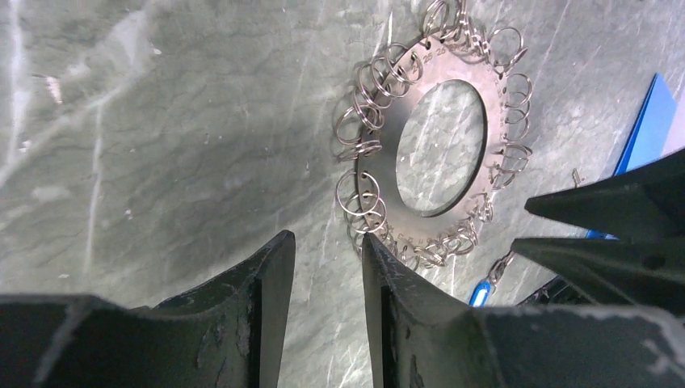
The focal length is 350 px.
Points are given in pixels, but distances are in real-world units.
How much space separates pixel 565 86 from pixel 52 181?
348 mm

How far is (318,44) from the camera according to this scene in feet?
0.491

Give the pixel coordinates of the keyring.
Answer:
(376, 162)

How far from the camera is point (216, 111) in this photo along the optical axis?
0.134 m

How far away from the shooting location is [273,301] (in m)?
0.106

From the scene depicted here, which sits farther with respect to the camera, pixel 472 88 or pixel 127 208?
pixel 472 88

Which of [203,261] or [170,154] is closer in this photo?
[170,154]

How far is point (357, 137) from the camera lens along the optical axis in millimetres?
178

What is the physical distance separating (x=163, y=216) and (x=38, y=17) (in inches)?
2.79

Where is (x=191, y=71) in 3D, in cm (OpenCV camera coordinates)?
(-5.4, -4.5, 12.4)

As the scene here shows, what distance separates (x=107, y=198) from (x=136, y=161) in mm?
16

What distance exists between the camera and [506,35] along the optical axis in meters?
0.224

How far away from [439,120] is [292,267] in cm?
12.8

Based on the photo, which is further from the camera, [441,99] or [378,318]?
[441,99]

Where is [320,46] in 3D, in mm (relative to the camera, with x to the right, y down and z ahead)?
(-9, -65, 150)

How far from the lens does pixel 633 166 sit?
450 mm

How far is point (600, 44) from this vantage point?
307 mm

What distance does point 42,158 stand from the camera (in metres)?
0.108
